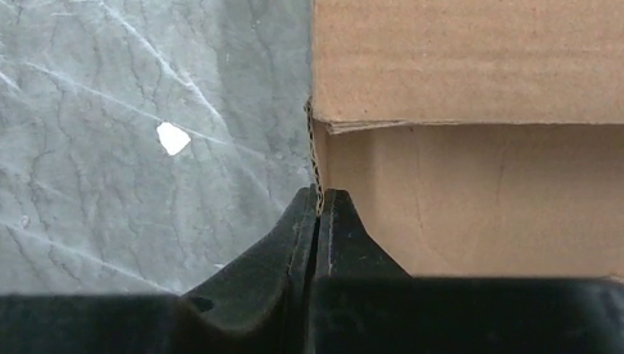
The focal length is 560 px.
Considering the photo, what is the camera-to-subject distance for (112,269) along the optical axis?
0.18 meters

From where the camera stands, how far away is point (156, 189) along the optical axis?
0.579 feet

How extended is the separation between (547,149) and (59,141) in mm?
149

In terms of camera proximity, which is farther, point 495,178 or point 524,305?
point 495,178

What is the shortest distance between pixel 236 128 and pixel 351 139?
0.115 feet

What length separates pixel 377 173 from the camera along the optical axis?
0.17 m

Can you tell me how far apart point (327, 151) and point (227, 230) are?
41 mm

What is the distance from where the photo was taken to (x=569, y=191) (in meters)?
0.17

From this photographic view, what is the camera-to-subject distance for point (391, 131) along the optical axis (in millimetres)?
167

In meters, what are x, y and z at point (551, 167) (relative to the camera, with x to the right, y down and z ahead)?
(0.074, -0.003, 0.168)

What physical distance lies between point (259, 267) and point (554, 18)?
0.07 metres

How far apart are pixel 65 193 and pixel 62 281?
0.03 m

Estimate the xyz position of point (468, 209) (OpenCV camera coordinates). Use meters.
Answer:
(0.049, 0.010, 0.172)

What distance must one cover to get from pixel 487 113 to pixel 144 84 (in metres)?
0.11

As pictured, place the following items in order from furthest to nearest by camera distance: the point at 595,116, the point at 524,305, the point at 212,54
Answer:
the point at 212,54, the point at 595,116, the point at 524,305

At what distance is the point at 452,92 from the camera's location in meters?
0.10

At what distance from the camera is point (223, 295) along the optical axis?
0.260 ft

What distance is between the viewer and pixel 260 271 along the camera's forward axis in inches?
3.53

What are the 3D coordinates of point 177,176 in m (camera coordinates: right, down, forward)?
(-0.041, -0.001, 0.175)

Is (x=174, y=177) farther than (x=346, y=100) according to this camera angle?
Yes

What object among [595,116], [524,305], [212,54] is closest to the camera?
[524,305]

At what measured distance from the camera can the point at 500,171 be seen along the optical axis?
16.9 centimetres

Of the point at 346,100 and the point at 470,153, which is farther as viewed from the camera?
the point at 470,153
